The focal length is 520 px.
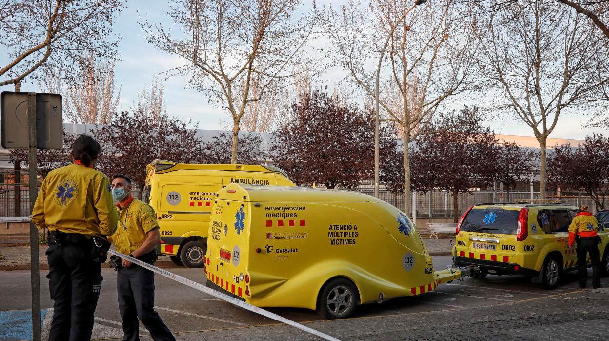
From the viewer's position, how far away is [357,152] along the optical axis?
23516mm

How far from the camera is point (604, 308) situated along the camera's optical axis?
765 cm

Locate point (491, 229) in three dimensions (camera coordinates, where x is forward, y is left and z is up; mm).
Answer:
(10266, -3664, -1164)

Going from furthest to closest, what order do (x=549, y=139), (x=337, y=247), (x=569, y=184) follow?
(x=549, y=139)
(x=569, y=184)
(x=337, y=247)

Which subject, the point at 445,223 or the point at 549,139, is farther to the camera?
the point at 549,139

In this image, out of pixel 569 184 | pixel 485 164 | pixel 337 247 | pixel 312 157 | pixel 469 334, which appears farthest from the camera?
pixel 569 184

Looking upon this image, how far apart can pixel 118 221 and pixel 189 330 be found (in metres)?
2.50

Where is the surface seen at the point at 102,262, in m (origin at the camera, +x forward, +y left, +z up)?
(4.51, 1.74, -0.79)

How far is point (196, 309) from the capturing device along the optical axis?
8.08 m

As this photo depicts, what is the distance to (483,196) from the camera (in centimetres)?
3141

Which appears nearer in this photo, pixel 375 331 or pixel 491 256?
pixel 375 331

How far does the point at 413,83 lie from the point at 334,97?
14.6 m

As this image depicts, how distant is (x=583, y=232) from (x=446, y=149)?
17.7 m

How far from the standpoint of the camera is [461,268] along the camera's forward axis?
1030cm

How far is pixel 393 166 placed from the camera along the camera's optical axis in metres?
27.5

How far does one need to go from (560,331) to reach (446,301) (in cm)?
287

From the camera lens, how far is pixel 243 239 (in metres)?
6.94

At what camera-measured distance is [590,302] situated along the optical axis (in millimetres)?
8109

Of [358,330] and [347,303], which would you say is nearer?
[358,330]

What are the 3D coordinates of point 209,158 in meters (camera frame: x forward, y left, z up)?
(24.75, 4.52, 0.57)

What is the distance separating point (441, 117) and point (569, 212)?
2341 centimetres

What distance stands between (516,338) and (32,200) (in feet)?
17.1

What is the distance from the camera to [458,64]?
22.7m
